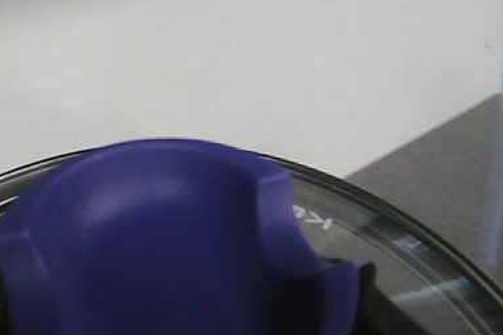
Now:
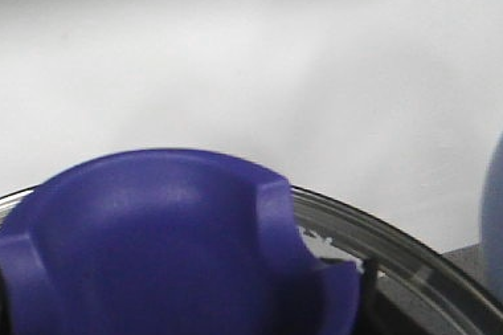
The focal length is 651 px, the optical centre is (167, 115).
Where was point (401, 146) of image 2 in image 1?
hidden
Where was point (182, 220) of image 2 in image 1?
moved
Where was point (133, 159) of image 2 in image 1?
moved
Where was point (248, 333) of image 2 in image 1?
on the gripper
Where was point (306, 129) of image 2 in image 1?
out of view
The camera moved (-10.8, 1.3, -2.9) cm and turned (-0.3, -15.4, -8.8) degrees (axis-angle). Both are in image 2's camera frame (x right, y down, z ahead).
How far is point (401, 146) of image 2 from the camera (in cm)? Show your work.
Match in image 1: hidden, so can't triangulate
Depth by eye ~ 46.4 cm
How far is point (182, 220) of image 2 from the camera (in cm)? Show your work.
Match in image 1: it moved, so can't triangulate
Depth by eye ~ 12.3 cm
